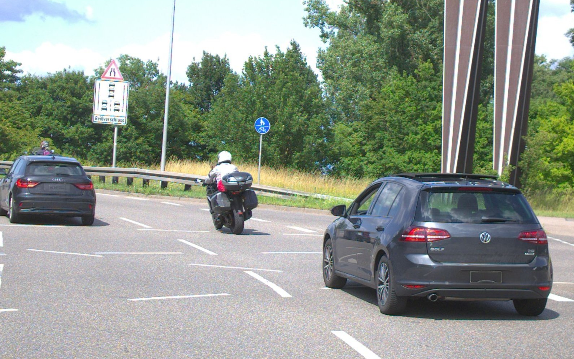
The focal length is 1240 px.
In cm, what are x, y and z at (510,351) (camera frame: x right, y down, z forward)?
(193, 148, 1072)

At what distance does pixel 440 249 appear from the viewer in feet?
38.7

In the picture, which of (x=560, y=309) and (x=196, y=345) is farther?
(x=560, y=309)

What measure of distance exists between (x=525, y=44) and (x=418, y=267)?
113 ft

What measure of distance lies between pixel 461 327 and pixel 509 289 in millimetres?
672

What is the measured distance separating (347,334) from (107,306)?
2.85m

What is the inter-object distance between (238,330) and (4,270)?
220 inches

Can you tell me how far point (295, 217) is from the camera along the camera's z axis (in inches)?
1224

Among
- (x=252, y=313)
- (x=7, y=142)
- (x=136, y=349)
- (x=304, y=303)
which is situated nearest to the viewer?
(x=136, y=349)

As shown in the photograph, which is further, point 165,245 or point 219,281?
point 165,245

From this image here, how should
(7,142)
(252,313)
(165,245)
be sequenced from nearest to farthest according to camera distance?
(252,313)
(165,245)
(7,142)

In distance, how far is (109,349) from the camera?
32.7 ft

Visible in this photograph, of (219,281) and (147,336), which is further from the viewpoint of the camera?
(219,281)

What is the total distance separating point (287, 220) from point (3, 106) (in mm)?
50455

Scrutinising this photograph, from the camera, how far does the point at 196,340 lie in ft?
34.8

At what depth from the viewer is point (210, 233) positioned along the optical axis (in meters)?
24.9

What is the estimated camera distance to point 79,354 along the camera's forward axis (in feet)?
32.0

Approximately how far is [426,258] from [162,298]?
3311mm

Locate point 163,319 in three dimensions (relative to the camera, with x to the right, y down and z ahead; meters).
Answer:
(-1.20, 1.35, 11.99)

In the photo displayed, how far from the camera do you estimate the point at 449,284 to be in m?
11.7

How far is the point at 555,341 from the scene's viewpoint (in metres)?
11.4

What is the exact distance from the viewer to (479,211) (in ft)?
39.5

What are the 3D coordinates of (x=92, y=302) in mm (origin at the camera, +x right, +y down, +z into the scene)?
(-2071, 1298, 13154)
